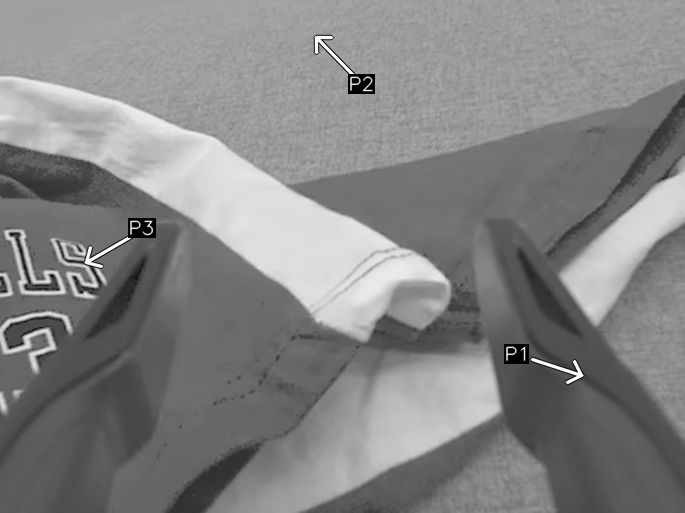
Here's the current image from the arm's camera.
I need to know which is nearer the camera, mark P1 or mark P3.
mark P1

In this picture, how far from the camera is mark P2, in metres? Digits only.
0.339

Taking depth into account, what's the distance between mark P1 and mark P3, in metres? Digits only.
0.150

